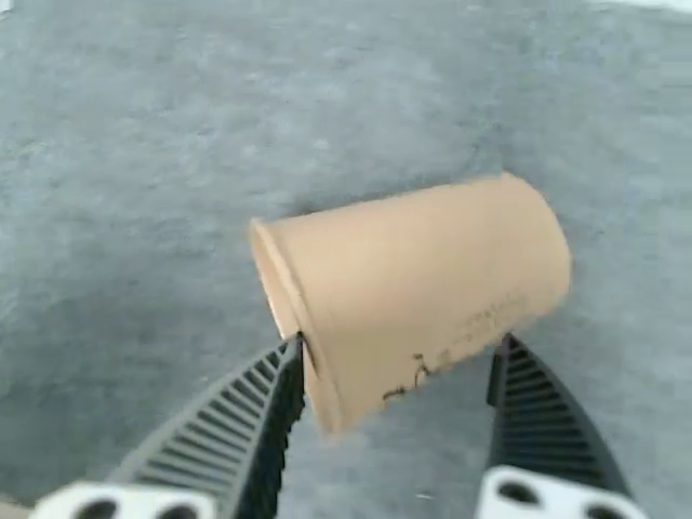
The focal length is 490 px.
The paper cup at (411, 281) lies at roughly 13.3 cm from the camera.
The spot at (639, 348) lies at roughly 17.6 cm from the camera.
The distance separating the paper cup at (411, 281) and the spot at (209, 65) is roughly 10.8 cm.
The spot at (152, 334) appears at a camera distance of 16.7 cm.
